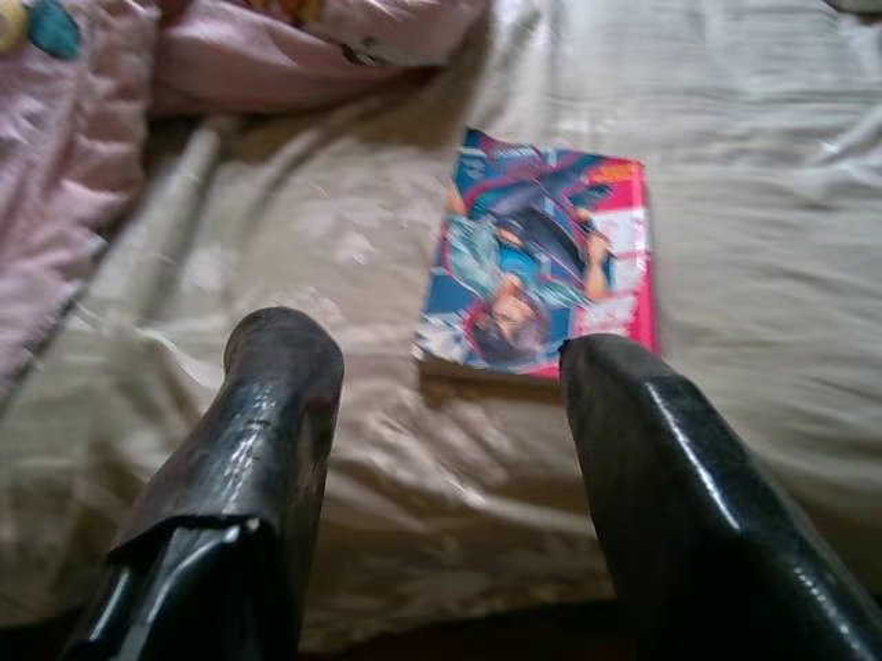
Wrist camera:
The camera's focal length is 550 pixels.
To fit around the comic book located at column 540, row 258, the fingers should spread 5.5 in.
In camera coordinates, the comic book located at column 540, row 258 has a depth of 14.2 in.
